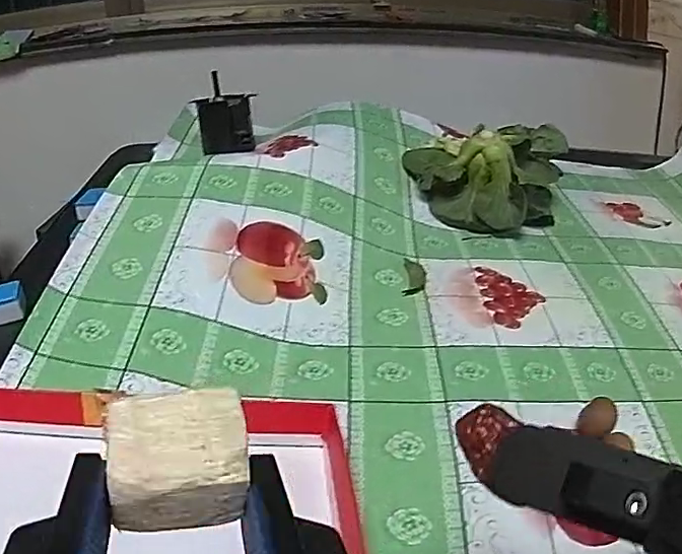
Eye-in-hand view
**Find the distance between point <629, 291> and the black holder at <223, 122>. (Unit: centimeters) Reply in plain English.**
approx 42.5 centimeters

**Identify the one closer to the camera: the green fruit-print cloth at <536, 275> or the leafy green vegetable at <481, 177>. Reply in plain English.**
It's the green fruit-print cloth.

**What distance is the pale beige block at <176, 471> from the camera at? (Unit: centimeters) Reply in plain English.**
The pale beige block at <176, 471> sits about 10.2 centimeters away.

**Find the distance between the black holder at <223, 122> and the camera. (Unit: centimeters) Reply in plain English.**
About 62.6 centimeters from the camera.

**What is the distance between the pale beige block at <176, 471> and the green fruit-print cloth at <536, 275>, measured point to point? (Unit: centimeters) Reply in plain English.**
Around 46.8 centimeters, point to point.

